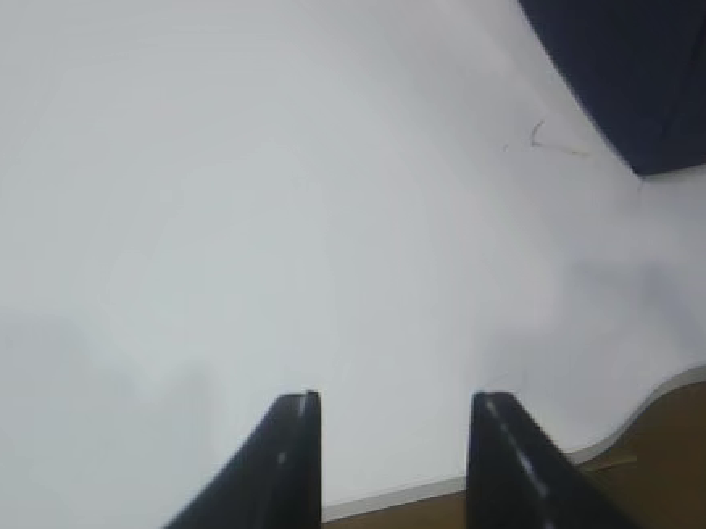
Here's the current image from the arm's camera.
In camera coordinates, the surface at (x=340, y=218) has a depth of 44.7 cm.
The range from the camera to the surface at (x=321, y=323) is 41.0 cm.
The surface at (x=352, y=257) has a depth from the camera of 43.2 cm.
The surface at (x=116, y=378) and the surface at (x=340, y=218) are 14.5 cm apart.
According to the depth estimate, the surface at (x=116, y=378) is 40.4 cm from the camera.
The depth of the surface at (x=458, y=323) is 40.2 cm.
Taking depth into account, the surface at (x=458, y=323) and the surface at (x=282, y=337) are 9.0 cm apart.
